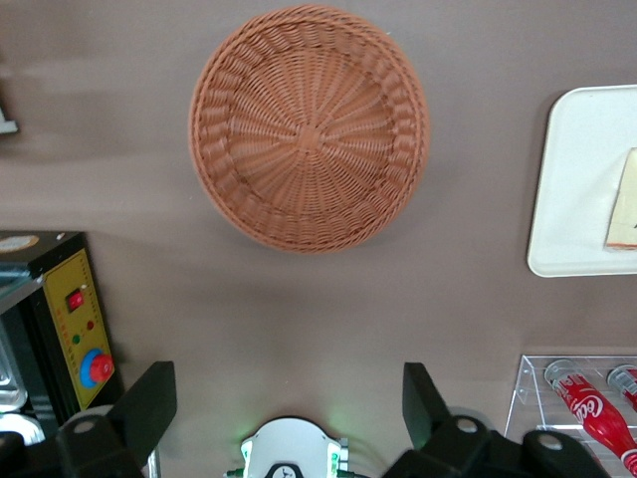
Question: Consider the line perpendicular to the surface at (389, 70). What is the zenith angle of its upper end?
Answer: About 63°.

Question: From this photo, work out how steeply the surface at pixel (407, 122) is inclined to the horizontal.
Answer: About 63°.

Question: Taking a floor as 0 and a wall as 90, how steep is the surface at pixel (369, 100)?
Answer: About 2°.

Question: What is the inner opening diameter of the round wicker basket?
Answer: About 273 millimeters.

